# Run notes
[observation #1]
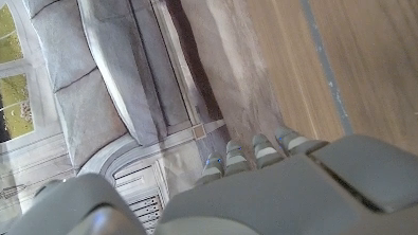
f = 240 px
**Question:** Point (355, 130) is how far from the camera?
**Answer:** 242 millimetres

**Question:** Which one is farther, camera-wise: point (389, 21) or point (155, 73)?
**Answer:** Point (155, 73)

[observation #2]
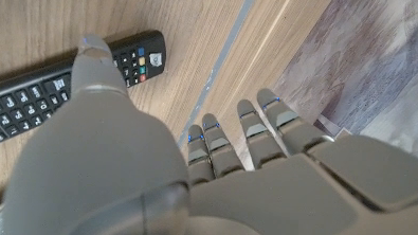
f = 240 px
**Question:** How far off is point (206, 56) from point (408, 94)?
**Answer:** 337 millimetres

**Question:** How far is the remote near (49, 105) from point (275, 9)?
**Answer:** 318 millimetres

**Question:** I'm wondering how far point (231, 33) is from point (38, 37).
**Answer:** 228 millimetres

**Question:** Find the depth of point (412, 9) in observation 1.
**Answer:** 142 millimetres

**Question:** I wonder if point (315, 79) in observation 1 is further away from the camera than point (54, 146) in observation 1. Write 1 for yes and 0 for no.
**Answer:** 0

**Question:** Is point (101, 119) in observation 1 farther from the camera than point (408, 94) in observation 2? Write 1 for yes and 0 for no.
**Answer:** 1

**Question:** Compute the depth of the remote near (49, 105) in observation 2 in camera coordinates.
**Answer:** 177 millimetres

